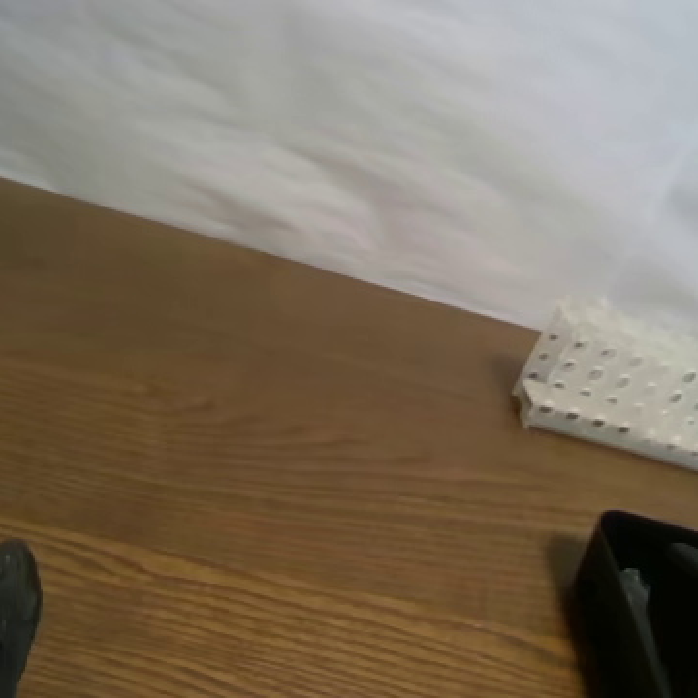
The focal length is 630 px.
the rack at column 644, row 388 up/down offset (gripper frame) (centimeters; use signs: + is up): -16.4
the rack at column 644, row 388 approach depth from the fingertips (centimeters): 35.5
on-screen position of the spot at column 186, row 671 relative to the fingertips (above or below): below
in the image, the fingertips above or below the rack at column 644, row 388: below
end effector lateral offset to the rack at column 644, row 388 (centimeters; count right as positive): +20.9
